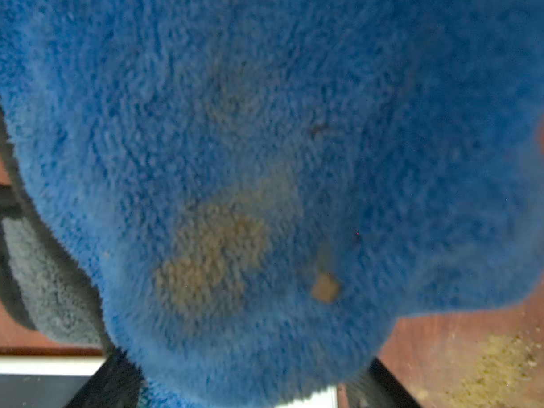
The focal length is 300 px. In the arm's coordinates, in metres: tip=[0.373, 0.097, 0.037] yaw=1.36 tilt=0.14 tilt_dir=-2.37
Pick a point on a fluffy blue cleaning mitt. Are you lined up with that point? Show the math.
Fluffy blue cleaning mitt: pixel (248, 113)
Going straight down, the gripper lands at: (260, 304)
Gap right in the image ≈ -0.002 m
Gap up in the image ≈ 0.072 m
Image right, in the arm's axes = (cos(yaw), sin(yaw)) = (cos(1.36), sin(1.36)) = (0.209, 0.978)
Image up, in the arm's axes = (-sin(yaw), cos(yaw)) = (-0.978, 0.209)
Move = gap right × image right + gap up × image up = -0.002 × (0.209, 0.978) + 0.072 × (-0.978, 0.209) = (-0.071, 0.013) m
Target = tip + move = (0.373, 0.097) + (-0.071, 0.013) = (0.302, 0.110) m
Length of the move = √((-0.071)² + 0.013²) = 0.072 m
Lined up (within 0.02 m)? 0.072 ≥ 0.02, so no
